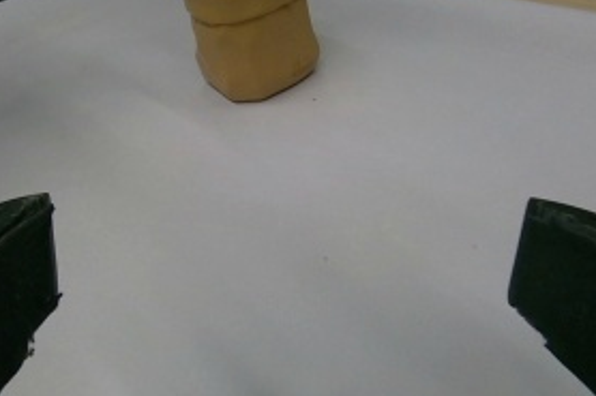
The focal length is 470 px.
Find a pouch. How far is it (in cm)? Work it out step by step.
Pixel: (254, 22)
Edges: (196, 38), (307, 14)
Size in the image = √((307 - 196)² + (38 - 14)²) = 114 px
Physical size ≈ 7.2 cm
Depth = focal length × physical size / size in the image = 470 × 7.2 / 114 = 29.7 cm
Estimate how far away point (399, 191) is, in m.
0.233
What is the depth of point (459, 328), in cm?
17.6
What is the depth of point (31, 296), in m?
0.078
